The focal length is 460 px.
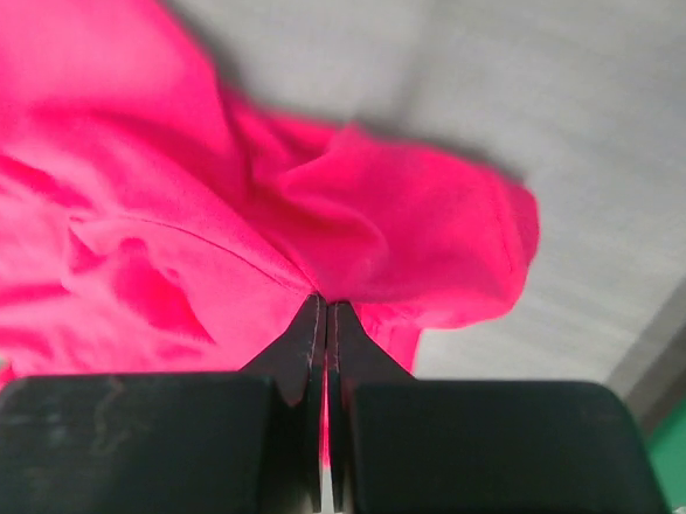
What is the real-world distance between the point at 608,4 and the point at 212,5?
16.6 centimetres

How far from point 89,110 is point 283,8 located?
10.6cm

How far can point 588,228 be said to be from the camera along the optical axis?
22.2 centimetres

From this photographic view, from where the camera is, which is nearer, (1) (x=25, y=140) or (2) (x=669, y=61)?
(2) (x=669, y=61)

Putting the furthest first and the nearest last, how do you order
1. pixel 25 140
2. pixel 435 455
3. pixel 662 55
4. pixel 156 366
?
pixel 156 366 → pixel 25 140 → pixel 662 55 → pixel 435 455

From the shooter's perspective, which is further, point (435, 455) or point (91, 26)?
point (91, 26)

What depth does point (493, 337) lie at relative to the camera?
254mm

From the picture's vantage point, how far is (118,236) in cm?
23.5

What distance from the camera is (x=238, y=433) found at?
3.4cm

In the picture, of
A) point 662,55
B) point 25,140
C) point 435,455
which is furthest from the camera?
point 25,140

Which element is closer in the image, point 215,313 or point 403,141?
point 403,141

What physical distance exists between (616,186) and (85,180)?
0.252 m

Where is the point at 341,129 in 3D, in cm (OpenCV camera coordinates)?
(-0.1, -6.0, 21.4)

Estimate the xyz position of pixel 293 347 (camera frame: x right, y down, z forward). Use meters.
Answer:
(-0.010, 0.019, 0.097)

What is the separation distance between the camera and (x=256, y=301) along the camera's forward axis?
0.753 feet

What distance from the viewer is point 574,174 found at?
0.212 meters

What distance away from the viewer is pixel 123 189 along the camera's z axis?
0.214 meters

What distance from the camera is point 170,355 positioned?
0.276m

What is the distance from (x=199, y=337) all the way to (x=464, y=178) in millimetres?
165

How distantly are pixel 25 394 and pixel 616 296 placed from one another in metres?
0.260

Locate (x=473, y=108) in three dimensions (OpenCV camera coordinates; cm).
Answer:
(5.9, -6.7, 20.5)

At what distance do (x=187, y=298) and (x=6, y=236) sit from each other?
0.116m

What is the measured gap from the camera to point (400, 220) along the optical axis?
213 millimetres
